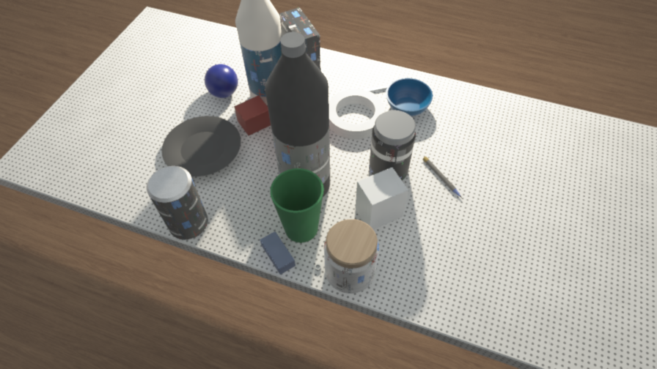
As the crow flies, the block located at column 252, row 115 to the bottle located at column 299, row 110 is 11in.
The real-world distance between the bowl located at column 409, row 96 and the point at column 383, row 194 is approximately 12in.
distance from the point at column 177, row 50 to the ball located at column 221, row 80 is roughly 8in
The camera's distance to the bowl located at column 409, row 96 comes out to 38in.
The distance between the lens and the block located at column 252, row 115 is 35in.
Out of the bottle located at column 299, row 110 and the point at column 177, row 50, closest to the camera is the bottle located at column 299, row 110.
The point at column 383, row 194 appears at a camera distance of 29in.
